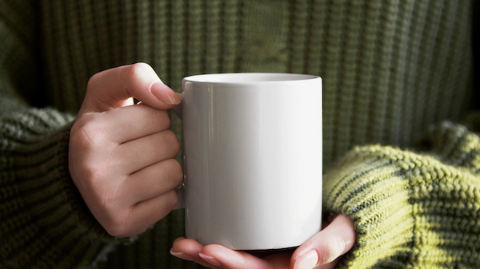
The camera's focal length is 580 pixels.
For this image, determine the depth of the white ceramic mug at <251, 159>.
About 322 millimeters
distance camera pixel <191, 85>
About 331 millimeters
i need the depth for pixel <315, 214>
About 348 millimeters
